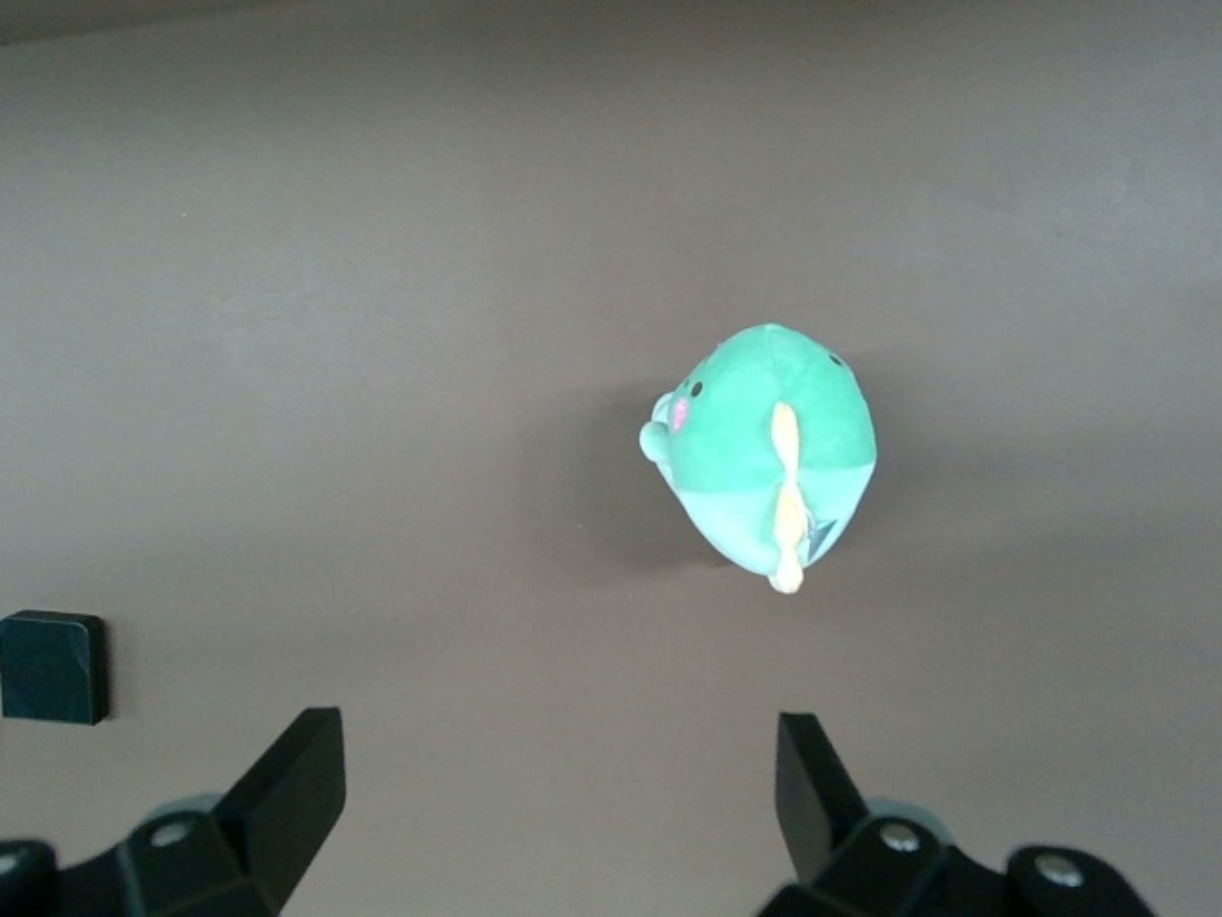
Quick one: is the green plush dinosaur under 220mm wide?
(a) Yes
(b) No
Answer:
a
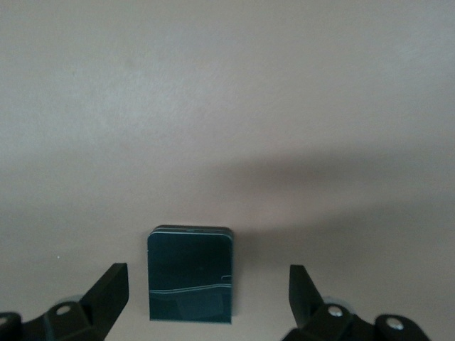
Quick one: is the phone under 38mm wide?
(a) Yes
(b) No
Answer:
b
